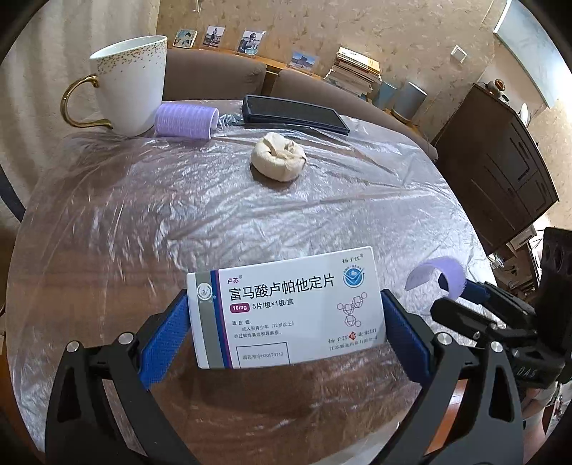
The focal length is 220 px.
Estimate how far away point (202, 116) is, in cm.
20.3
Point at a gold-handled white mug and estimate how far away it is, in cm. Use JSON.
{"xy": [130, 84], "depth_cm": 14.0}
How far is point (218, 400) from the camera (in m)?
0.113
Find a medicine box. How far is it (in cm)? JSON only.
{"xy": [286, 308], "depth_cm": 10.3}
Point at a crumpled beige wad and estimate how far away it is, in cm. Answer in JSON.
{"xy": [279, 161], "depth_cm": 20.8}
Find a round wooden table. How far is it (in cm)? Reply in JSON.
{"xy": [107, 272], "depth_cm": 13.1}
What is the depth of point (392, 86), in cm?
89.3
